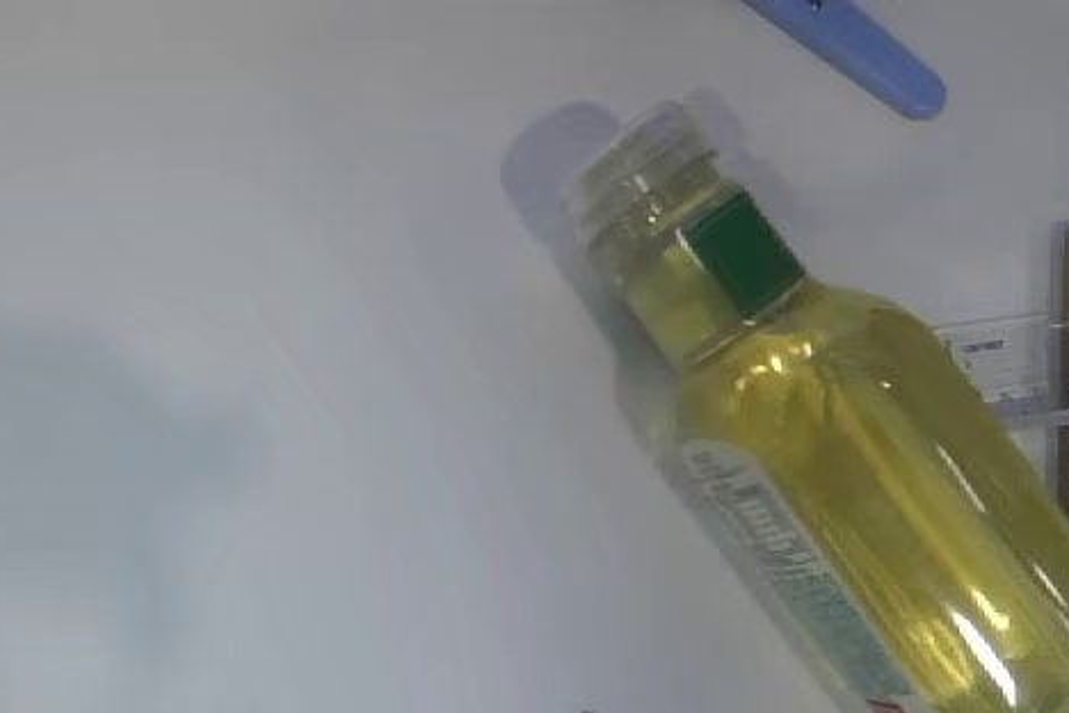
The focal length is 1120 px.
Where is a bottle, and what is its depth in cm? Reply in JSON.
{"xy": [848, 506], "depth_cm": 27.4}
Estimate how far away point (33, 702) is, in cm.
31.0
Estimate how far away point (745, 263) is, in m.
0.285
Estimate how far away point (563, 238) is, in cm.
33.3
